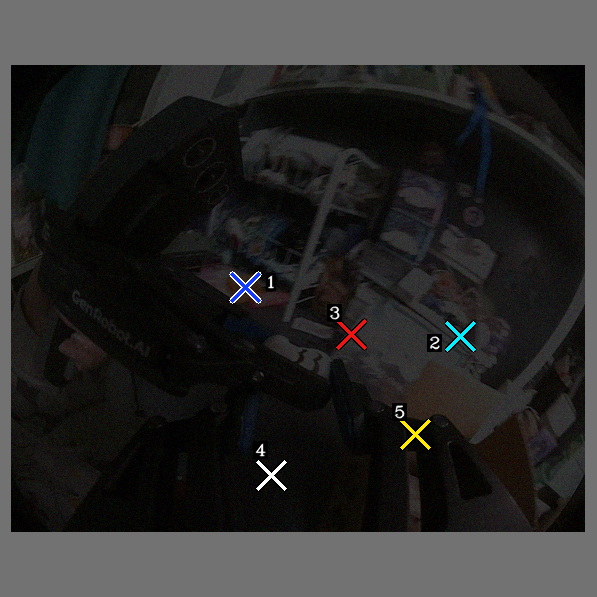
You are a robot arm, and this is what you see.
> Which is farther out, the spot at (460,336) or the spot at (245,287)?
the spot at (245,287)
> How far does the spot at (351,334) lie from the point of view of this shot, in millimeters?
370 mm
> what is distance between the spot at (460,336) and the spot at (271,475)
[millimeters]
364 mm
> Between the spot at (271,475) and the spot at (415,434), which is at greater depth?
the spot at (271,475)
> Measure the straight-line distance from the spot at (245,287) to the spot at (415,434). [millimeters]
468 mm
